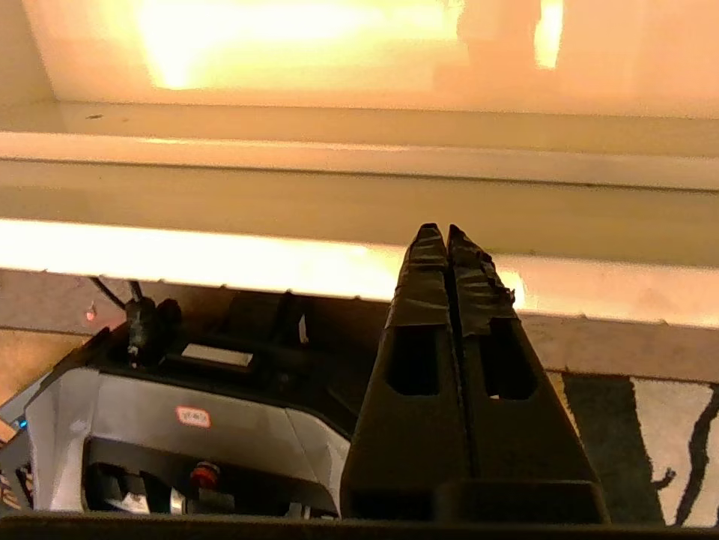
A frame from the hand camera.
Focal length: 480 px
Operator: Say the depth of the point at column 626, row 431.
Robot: 63.4 cm
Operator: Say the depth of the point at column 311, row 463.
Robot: 45.4 cm
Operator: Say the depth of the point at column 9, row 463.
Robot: 61.2 cm
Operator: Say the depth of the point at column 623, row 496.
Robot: 69.0 cm
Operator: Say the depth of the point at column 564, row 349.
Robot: 60.3 cm
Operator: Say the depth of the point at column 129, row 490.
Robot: 58.7 cm
